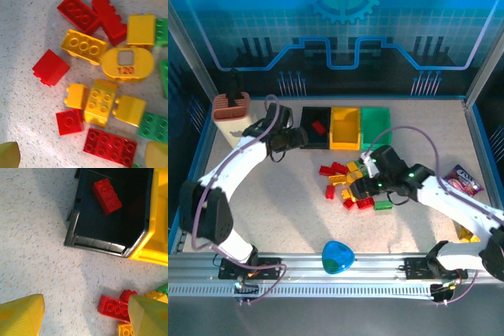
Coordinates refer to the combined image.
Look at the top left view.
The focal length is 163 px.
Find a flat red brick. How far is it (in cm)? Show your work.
Position in the image: (111, 146)
Opposite edges: (86, 138), (134, 155)
Span in pixels = sqrt((134 - 86)^2 + (155 - 138)^2) = 51 px
Real span: about 6.2 cm
Distance from the camera = focal length * real span / span in pixels = 163 * 6.2 / 51 = 19.8 cm
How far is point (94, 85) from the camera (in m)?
0.22
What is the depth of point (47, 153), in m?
0.24
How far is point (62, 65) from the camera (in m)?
0.23
